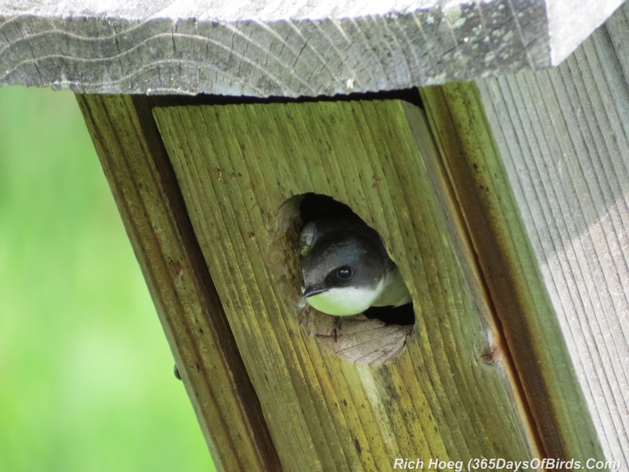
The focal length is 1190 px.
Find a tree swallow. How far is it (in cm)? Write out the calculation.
Position in the image: (347, 267)
Edge pixels: (302, 230), (398, 305)
Apparent span = sqrt((398 - 302)**2 + (305 - 230)**2) = 122 px
True span ~ 3.0 cm
Depth = focal length * true span / apparent span = 1190 * 3.0 / 122 = 29.3 cm
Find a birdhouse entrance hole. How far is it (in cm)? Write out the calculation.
Position in the image: (346, 330)
Edge pixels: (295, 195), (381, 363)
Apparent span = sqrt((381 - 295)**2 + (363 - 195)**2) = 189 px
True span ~ 4.2 cm
Depth = focal length * true span / apparent span = 1190 * 4.2 / 189 = 26.4 cm
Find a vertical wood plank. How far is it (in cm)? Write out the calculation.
Position in the image: (513, 274)
Edge pixels: (446, 85), (582, 463)
Apparent span = sqrt((582 - 446)**2 + (463 - 85)**2) = 402 px
True span ~ 7.7 cm
Depth = focal length * true span / apparent span = 1190 * 7.7 / 402 = 22.8 cm
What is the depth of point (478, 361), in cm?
23.9
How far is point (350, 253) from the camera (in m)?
0.293
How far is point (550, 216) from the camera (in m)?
0.228
